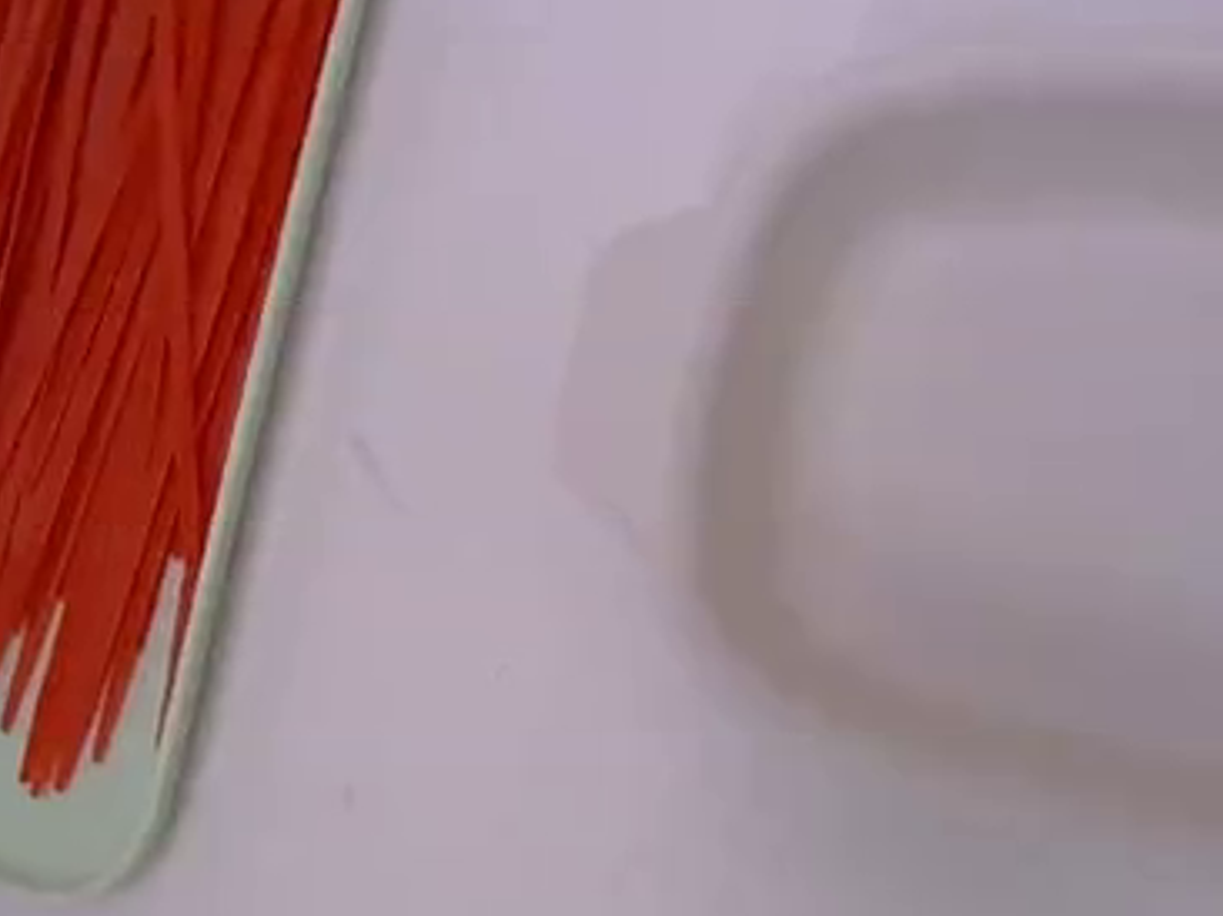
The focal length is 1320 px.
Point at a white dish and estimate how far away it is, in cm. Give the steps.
Pixel: (1151, 452)
Endpoints: (1142, 800), (1178, 89)
Size in the image = √((1178 − 1142)² + (800 − 89)²) = 712 px
Actual size ≈ 14.7 cm
Distance = focal length × actual size / size in the image = 1320 × 14.7 / 712 = 27.3 cm
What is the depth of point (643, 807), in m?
0.302
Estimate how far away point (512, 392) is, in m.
0.314
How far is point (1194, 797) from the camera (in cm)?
26.7
